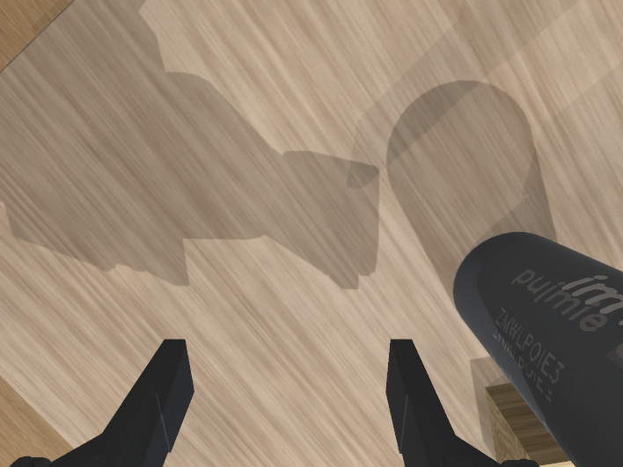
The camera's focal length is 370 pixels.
Prompt: Could you estimate how much farther pixel (343,54) is from the camera than the can at pixel (554,339)?
Response: Around 5.3 cm, I think.

Prompt: How far is pixel (98,0) from where the picture was taken?
Response: The depth is 15.2 cm.

Prompt: Say the depth of pixel (337,31).
Response: Looks like 15.2 cm.

